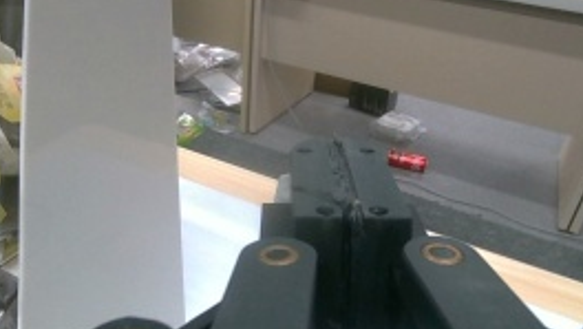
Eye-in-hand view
Query: Is it more than 0.76 m from the camera to the surface at (389, 1)? (Y/N)
Result: Y.
Query: Work out which of the surface at (210, 23) and the surface at (27, 49) is closer to the camera.
Result: surface at (27, 49)
Query: Check: the surface at (531, 210) nearer than 3 m to camera? (Y/N)
Result: Y.
